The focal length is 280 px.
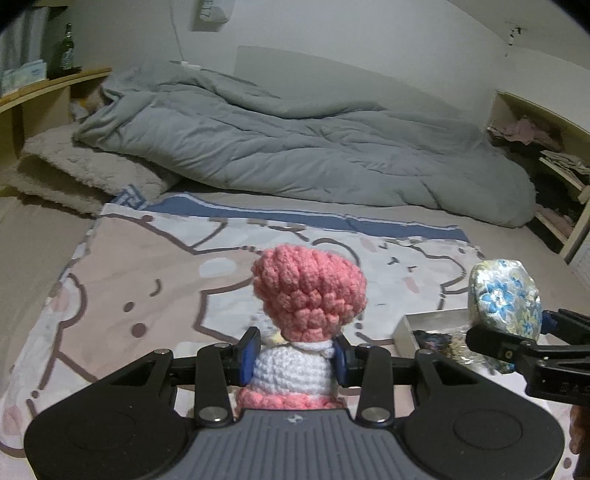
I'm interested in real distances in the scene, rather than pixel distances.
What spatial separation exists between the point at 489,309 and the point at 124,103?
71.8cm

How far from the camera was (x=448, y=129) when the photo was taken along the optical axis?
990mm

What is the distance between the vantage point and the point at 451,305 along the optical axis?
50.0cm

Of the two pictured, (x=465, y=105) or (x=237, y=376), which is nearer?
(x=237, y=376)

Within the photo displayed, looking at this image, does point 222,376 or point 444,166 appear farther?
point 444,166

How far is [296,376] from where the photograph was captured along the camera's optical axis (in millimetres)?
110

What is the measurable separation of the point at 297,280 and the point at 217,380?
5.8cm

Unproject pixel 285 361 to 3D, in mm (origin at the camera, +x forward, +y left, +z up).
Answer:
(116, 3, -40)

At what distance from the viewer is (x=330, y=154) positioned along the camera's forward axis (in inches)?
29.85

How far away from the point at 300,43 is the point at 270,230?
3.047ft

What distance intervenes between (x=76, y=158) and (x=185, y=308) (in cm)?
46.2

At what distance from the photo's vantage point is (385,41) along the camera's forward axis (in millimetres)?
870

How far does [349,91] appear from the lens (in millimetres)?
1029

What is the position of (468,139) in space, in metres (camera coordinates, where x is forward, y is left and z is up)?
(1.017, -0.837, 0.624)

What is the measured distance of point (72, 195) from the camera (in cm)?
47.7

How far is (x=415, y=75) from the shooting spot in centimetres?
99.0

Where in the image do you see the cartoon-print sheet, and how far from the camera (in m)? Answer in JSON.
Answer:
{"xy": [147, 280], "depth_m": 0.406}

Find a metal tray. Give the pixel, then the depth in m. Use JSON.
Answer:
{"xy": [429, 321], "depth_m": 0.413}

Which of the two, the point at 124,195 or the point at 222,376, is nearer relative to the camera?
the point at 222,376

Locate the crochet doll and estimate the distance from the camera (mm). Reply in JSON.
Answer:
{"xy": [307, 295], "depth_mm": 122}
